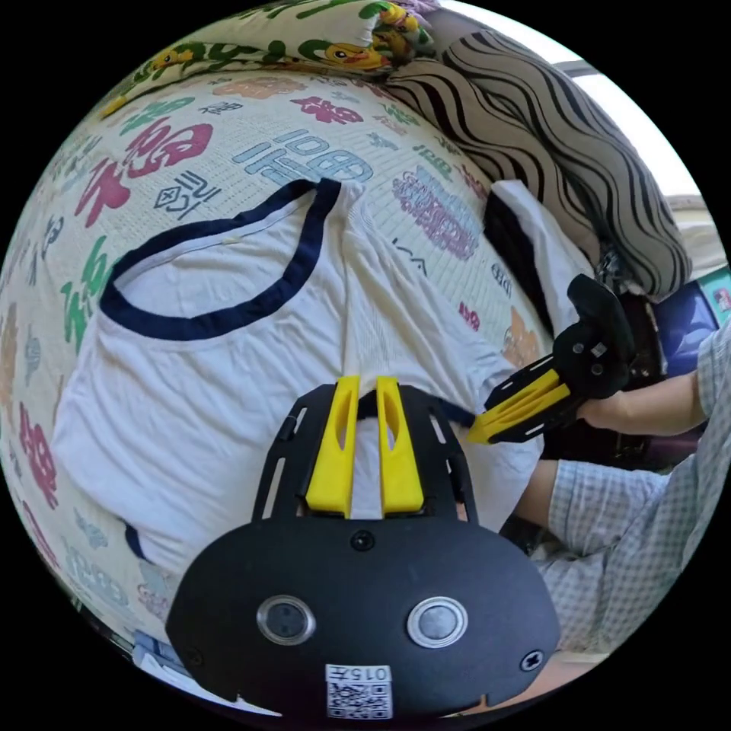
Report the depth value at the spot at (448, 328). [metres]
Estimated at 0.205 m.
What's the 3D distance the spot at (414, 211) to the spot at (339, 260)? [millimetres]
About 136 mm apart.
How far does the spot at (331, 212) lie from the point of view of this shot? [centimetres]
15.4 cm, roughly.
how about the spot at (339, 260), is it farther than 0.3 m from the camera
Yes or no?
No
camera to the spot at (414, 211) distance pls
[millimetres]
It's about 208 mm away.
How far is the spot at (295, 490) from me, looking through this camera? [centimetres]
Estimated at 6.2 cm.
